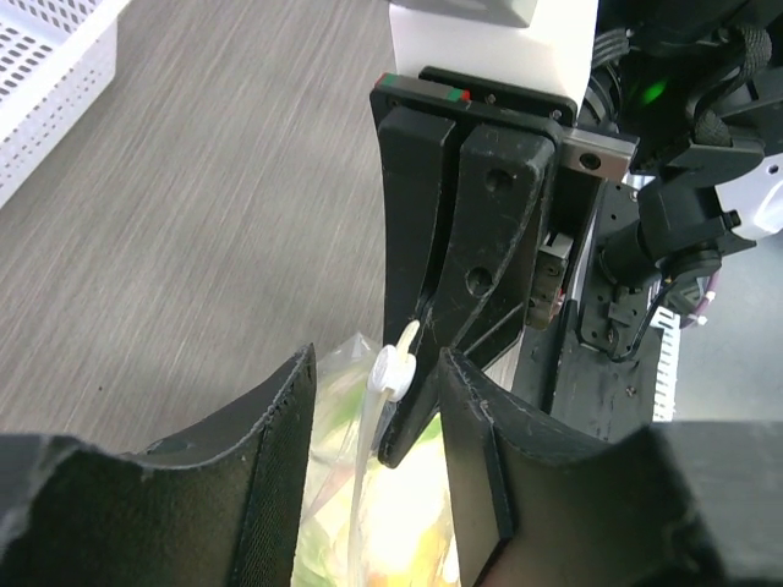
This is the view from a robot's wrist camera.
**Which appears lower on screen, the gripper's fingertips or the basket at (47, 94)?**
the gripper's fingertips

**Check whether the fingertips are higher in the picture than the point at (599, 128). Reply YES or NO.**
NO

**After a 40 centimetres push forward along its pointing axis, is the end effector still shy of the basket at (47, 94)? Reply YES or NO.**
NO

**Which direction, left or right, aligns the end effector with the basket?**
left

